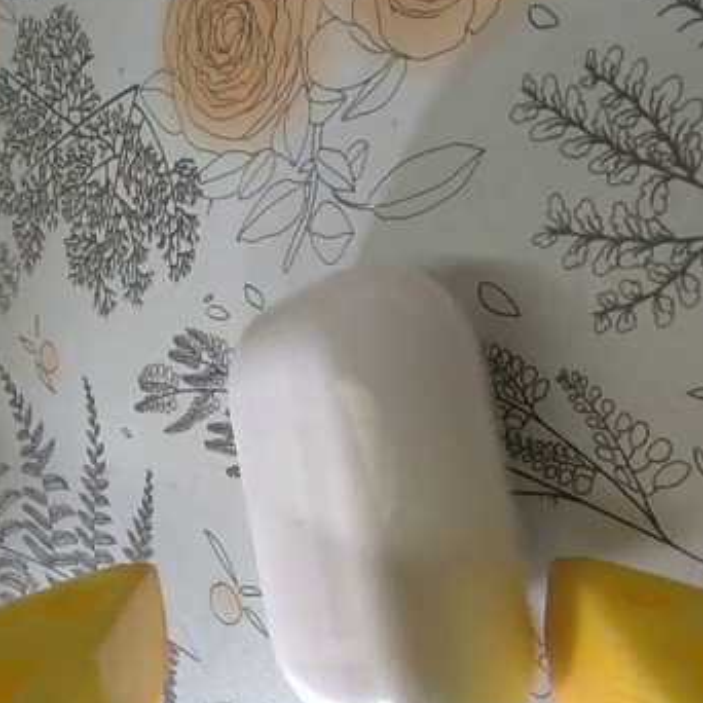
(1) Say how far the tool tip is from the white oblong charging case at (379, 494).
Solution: About 0.6 inches from the white oblong charging case at (379, 494).
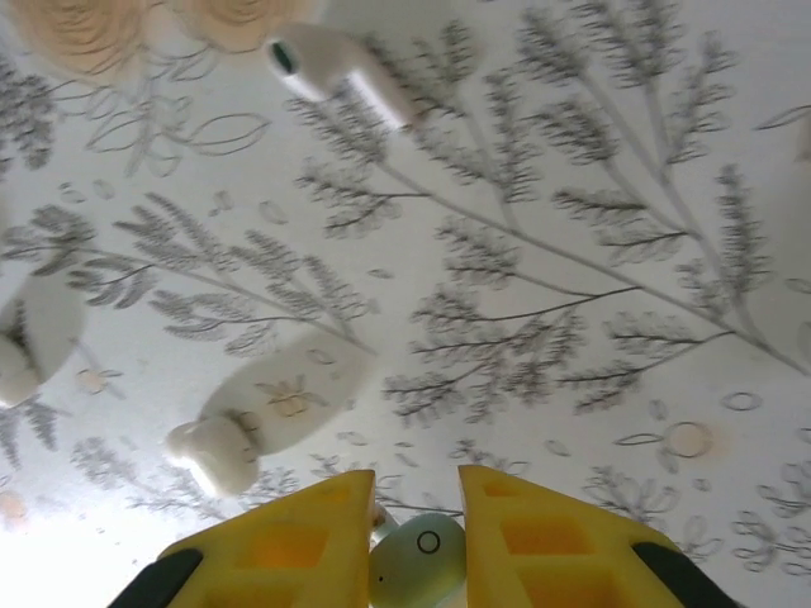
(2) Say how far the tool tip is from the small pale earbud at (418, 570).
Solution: About 0.5 inches from the small pale earbud at (418, 570).
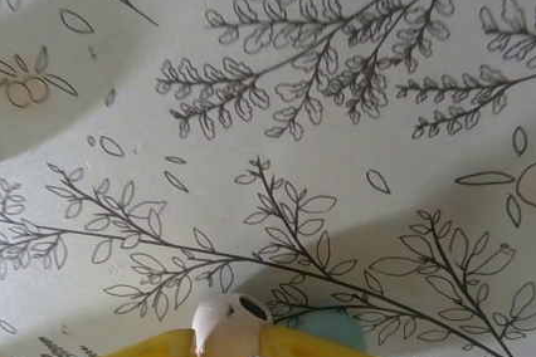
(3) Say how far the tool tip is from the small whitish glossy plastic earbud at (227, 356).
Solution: About 0.1 inches from the small whitish glossy plastic earbud at (227, 356).
